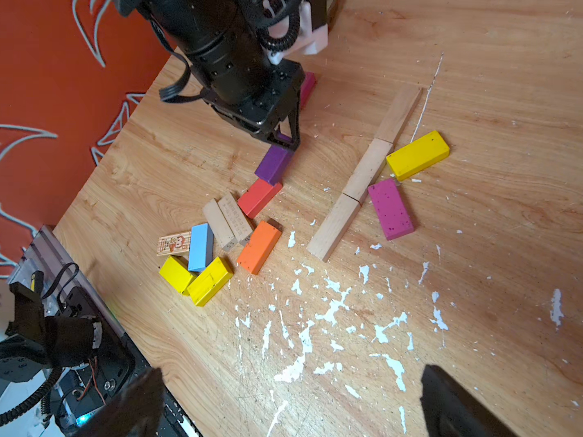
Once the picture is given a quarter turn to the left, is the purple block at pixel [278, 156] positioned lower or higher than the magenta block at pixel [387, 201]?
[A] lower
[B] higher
A

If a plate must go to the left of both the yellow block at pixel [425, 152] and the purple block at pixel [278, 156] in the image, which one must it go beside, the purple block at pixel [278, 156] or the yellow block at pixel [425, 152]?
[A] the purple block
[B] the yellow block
A

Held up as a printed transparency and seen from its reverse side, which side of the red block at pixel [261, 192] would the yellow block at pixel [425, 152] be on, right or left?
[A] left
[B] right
A

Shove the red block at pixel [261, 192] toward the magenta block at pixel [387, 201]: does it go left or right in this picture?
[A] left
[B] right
B

